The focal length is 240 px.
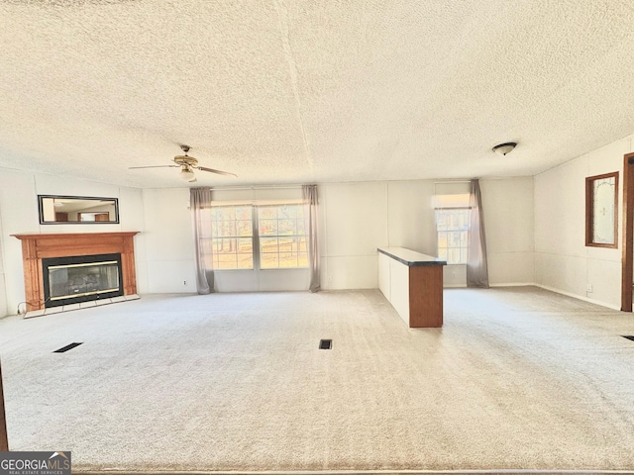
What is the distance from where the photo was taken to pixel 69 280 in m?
4.52

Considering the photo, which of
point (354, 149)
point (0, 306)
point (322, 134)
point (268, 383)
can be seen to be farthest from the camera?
point (0, 306)

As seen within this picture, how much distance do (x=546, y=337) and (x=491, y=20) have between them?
3140mm

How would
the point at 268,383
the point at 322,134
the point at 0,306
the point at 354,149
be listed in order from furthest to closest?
1. the point at 0,306
2. the point at 354,149
3. the point at 322,134
4. the point at 268,383

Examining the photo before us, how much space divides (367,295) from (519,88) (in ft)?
12.2

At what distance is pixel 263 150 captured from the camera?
3232 mm

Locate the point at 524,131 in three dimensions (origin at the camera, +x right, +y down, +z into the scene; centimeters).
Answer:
(246, -126, 288)

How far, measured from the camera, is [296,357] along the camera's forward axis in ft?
8.00

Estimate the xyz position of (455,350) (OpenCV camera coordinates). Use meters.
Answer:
(1.42, 1.16, 2.50)

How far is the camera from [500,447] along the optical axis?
1.38 metres

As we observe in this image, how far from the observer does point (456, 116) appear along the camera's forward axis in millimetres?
2457

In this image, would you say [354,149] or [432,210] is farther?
[432,210]

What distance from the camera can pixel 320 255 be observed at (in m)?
5.37

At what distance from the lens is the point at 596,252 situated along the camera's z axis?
12.6 feet

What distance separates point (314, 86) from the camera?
189cm

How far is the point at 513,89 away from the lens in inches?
80.4

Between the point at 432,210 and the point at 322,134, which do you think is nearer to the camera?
the point at 322,134

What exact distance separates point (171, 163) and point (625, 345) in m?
5.90

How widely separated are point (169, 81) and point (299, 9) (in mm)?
1107

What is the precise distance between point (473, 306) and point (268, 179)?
4246 millimetres

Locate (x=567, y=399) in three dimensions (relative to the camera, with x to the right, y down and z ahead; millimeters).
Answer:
(1808, 1171, 1759)

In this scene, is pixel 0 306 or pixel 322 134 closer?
pixel 322 134

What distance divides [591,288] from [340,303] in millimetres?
4056
